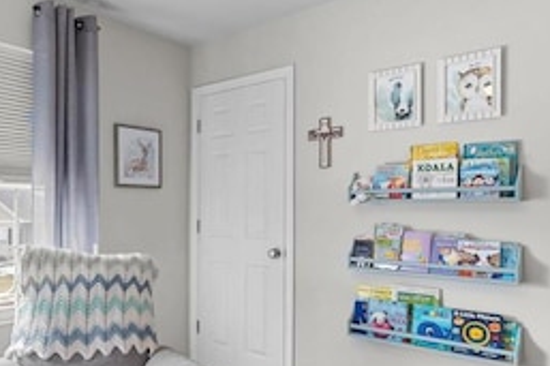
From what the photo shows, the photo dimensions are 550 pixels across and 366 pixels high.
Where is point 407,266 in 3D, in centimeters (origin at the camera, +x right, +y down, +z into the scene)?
(62, 42, 297)

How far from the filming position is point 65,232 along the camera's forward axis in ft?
9.69

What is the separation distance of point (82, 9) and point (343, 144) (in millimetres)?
1728

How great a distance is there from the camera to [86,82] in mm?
3126

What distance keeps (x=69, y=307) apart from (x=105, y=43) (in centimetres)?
183

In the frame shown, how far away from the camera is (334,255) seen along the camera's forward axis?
3308 millimetres

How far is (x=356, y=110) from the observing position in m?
3.26

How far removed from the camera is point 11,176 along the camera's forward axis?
2.85 meters

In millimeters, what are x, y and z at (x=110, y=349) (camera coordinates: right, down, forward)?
(-685, 690, 2200)

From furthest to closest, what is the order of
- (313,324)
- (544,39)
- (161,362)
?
1. (313,324)
2. (544,39)
3. (161,362)

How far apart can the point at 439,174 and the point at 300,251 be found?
95 centimetres

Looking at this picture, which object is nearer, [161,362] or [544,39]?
[161,362]

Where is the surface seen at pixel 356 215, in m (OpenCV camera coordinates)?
(0.41, 0.18, 3.23)

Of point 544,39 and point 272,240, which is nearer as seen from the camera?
point 544,39

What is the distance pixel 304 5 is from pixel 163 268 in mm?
1897

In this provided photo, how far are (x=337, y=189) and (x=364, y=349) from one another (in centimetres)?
89

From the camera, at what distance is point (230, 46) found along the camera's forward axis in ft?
12.5

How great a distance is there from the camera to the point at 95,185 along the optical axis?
10.2ft

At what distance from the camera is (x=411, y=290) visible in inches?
119

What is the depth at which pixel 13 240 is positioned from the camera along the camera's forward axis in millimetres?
2887

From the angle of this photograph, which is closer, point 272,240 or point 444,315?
point 444,315

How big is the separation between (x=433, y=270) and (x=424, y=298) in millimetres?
174

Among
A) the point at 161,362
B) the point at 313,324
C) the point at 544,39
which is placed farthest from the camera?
the point at 313,324
